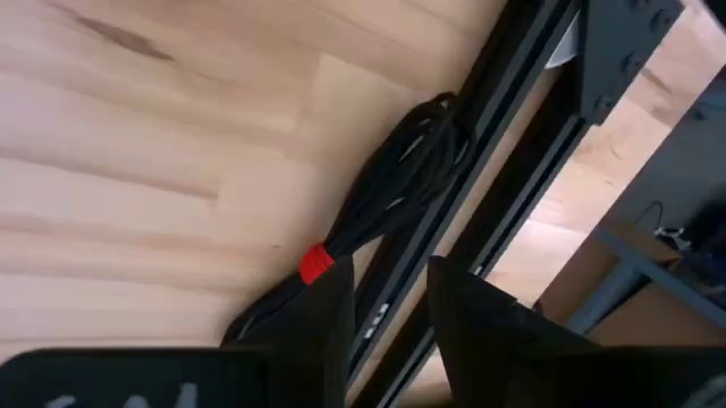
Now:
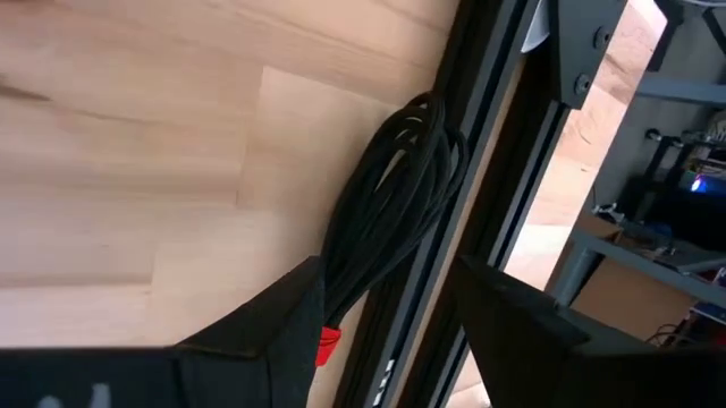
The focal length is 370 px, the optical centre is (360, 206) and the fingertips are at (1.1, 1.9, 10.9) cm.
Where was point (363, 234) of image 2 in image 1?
[378, 195]
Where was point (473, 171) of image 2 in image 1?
[483, 164]
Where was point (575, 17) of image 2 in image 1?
[605, 43]
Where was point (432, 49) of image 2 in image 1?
[466, 53]
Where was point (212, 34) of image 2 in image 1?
[289, 25]
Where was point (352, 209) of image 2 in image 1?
[374, 174]
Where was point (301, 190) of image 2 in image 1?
[337, 152]
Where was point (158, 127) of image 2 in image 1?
[240, 88]
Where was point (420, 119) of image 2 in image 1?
[438, 113]
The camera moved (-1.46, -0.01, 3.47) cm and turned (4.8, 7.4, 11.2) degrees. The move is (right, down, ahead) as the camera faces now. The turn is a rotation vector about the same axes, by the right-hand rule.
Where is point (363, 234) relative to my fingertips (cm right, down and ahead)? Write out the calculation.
Match in image 1: (378, 195)
Lens distortion: small
With the camera's turn undone = (378, 195) rotated by (-4.8, -7.4, -11.2) degrees = (331, 227)
Shift in x = 331 - 363 = -32 px
Pixels from centre = 331 - 360 = -29 px
Depth = (focal length * move right - pixels from centre * move ahead) / shift = (370 * (-1.46) - (-29) * 3.47) / (-32) = (-540.2 - (-100.63)) / (-32) = -439.57 / (-32) = 13.7 cm
Right of the camera = (x - centre x) * depth / focal length = (363 - 360) * 13.7 / 370 = 0.1 cm
Down from the camera = (y - centre y) * depth / focal length = (234 - 206) * 13.7 / 370 = 1.0 cm
From the fingertips = (right, down, depth) - fingertips = (0.1, 1.0, 13.7) - (1.1, 1.9, 10.9) = (-1.0, -0.9, 2.8) cm
Between the fingers? no
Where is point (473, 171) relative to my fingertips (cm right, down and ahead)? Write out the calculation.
Match in image 1: (483, 164)
Lens distortion: small
With the camera's turn undone = (483, 164) rotated by (-4.8, -7.4, -11.2) degrees = (424, 178)
Shift in x = 424 - 473 = -49 px
Pixels from centre = 424 - 360 = 64 px
Depth = (focal length * move right - pixels from centre * move ahead) / shift = (370 * (-1.46) - 64 * 3.47) / (-49) = (-540.2 - 222.08) / (-49) = -762.28 / (-49) = 15.6 cm
Right of the camera = (x - centre x) * depth / focal length = (473 - 360) * 15.6 / 370 = 4.8 cm
Down from the camera = (y - centre y) * depth / focal length = (171 - 206) * 15.6 / 370 = -1.5 cm
From the fingertips = (right, down, depth) - fingertips = (4.8, -1.5, 15.6) - (1.1, 1.9, 10.9) = (3.7, -3.4, 4.7) cm
Between the fingers? no
